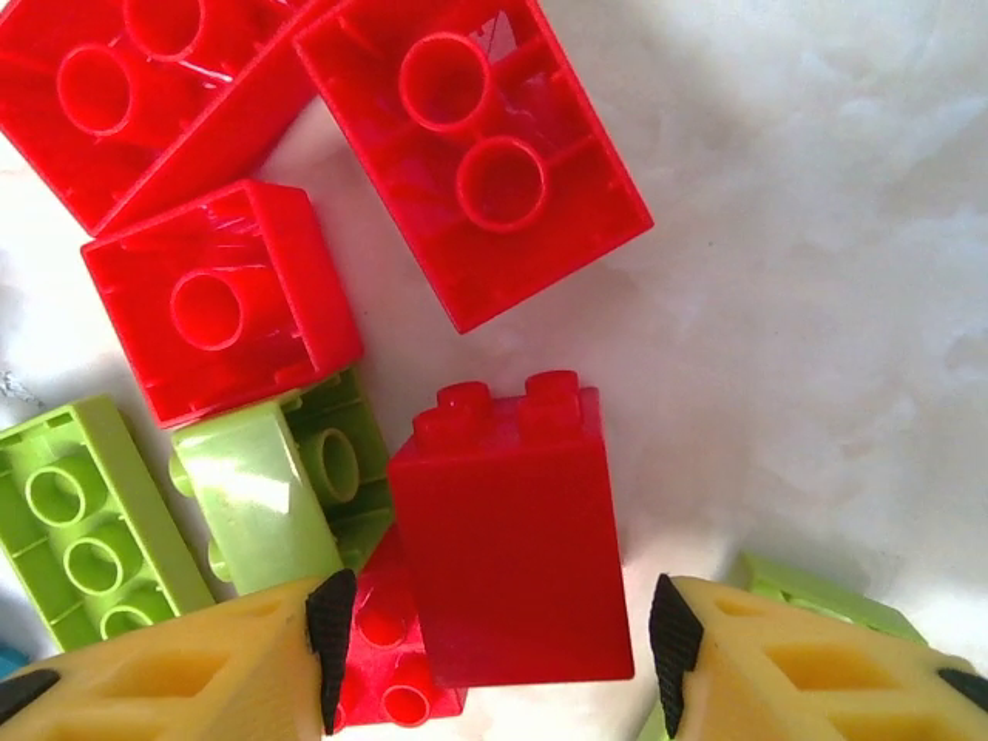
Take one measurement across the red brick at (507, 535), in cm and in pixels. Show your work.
Actual span ~ 3.2 cm
Endpoints: (401, 549), (614, 522)
Span in pixels = sqrt((614 - 401)**2 + (549 - 522)**2) = 215 px
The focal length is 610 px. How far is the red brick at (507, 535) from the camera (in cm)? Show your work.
Distance from the camera = focal length * actual span / span in pixels = 610 * 3.2 / 215 = 9.1 cm
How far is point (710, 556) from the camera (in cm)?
11.8
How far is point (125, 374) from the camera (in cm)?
12.6
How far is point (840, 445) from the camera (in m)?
0.110
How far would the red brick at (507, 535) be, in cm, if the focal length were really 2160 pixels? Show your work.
Distance from the camera = focal length * actual span / span in pixels = 2160 * 3.2 / 215 = 32.1 cm
